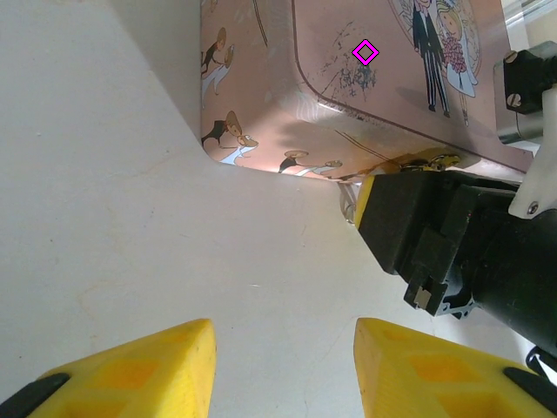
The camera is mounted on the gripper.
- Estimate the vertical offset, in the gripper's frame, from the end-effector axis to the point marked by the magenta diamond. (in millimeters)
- up: 69 millimeters
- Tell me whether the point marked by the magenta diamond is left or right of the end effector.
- right
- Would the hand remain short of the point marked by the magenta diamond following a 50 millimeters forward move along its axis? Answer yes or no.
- yes
